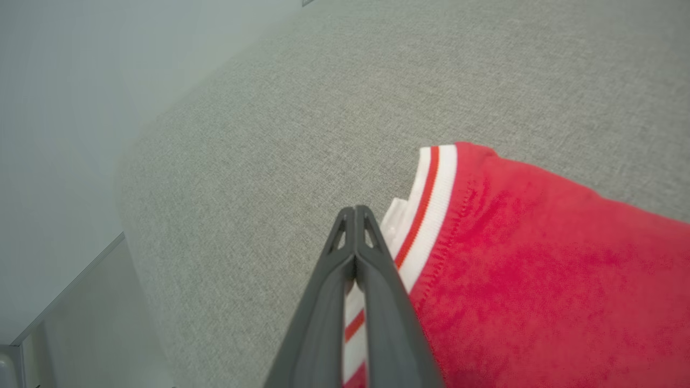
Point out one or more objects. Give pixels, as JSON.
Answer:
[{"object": "garment", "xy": [539, 269]}]

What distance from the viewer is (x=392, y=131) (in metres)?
0.177

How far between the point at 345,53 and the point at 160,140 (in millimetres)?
229

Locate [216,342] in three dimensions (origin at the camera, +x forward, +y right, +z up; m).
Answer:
(0.153, -0.075, -0.087)

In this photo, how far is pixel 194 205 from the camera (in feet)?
0.706

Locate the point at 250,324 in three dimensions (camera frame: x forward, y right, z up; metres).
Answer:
(0.148, -0.053, -0.073)

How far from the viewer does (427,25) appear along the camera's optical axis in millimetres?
241

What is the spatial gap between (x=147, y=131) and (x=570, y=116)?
417 millimetres

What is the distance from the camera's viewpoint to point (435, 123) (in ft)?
0.554

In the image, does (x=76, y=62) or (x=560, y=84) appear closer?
(x=560, y=84)

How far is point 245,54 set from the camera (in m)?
0.356

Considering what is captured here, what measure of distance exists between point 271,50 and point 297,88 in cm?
12.0

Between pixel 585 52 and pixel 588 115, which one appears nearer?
pixel 588 115

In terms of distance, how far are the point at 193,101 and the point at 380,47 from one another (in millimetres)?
231

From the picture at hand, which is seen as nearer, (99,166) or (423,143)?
(423,143)

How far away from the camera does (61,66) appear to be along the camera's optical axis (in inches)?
18.97

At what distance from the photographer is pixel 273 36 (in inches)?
14.00

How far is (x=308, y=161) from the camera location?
18.9 cm
